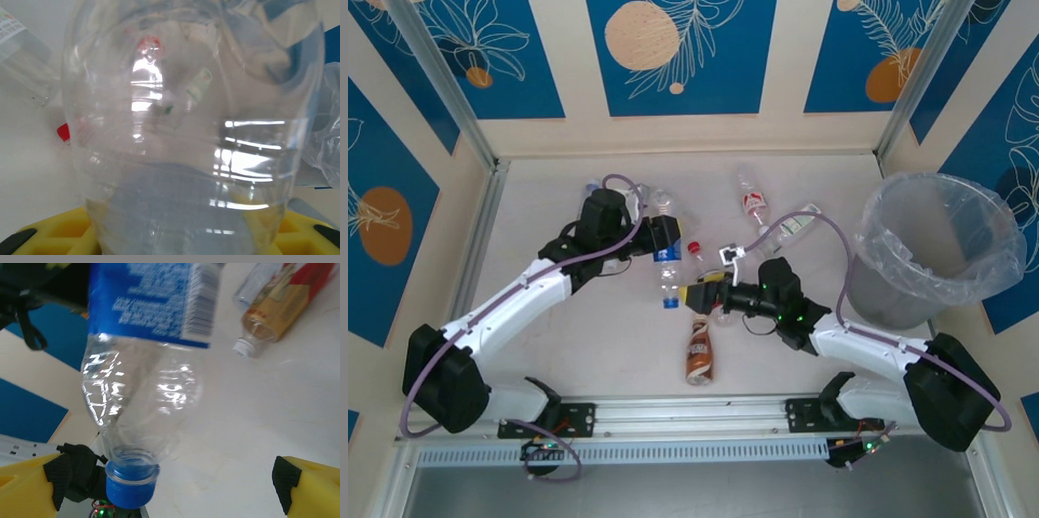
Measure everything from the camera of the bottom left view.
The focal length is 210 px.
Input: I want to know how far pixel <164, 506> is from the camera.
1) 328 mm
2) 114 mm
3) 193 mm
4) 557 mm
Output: 1) 328 mm
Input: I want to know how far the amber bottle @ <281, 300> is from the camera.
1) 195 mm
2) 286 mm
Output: 2) 286 mm
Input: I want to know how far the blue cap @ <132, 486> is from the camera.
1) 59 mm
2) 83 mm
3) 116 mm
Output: 3) 116 mm
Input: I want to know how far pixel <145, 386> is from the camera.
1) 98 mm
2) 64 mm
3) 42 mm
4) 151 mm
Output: 1) 98 mm
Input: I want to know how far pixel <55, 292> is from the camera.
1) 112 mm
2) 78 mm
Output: 1) 112 mm
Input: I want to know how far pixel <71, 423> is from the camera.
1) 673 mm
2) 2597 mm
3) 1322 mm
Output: 1) 673 mm
